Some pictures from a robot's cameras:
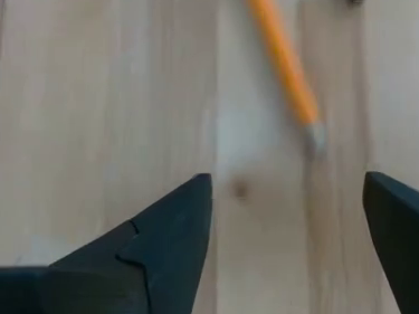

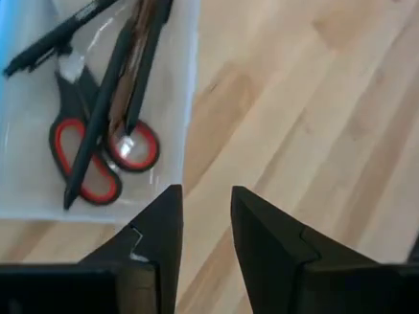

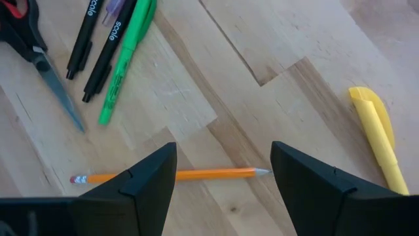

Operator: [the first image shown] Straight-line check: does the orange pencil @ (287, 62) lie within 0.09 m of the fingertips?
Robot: yes
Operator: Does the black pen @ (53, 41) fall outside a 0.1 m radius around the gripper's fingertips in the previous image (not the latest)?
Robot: yes
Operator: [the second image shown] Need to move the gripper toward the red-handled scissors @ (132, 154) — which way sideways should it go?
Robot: left
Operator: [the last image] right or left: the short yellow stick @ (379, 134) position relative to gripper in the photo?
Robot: right
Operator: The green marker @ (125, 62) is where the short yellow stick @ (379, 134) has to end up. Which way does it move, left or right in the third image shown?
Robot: left
